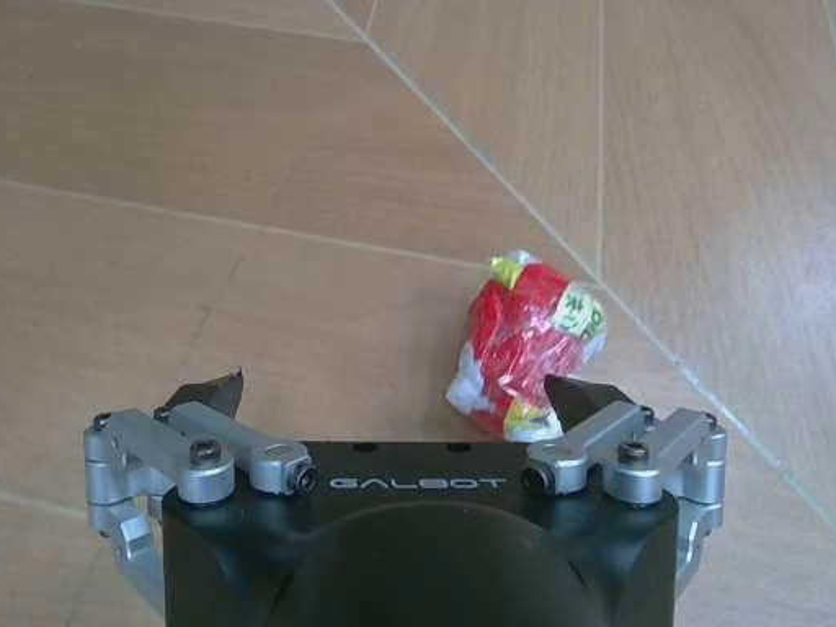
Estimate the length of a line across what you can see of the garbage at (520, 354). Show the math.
Real size ~ 6.5 cm
Edges: (483, 425), (562, 275)
Size in the image = sqrt((562 - 483)**2 + (425 - 275)**2) = 170 px
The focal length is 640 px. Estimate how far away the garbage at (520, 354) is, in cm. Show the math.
Depth = focal length * real size / size in the image = 640 * 6.5 / 170 = 24.5 cm
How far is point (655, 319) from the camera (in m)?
0.290
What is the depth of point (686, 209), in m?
0.321
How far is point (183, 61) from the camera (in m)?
0.372
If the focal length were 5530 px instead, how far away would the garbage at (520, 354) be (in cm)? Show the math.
Depth = focal length * real size / size in the image = 5530 * 6.5 / 170 = 211.4 cm
